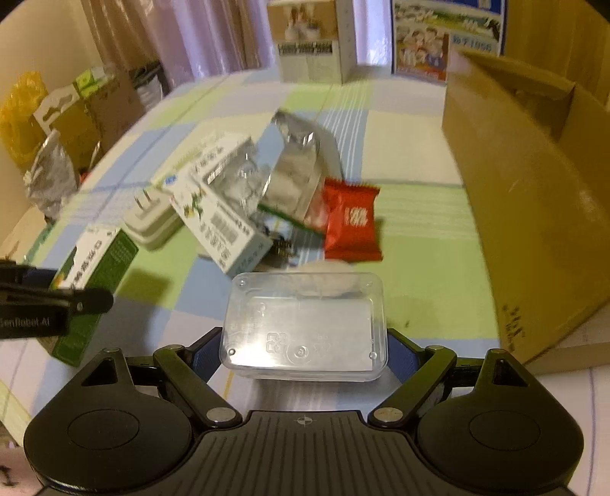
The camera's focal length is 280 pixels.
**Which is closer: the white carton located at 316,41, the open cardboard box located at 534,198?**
the open cardboard box

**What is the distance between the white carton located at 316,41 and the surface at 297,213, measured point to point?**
385 mm

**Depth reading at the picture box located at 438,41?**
359 mm

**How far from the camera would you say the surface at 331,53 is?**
400 mm

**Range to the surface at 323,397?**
173 mm

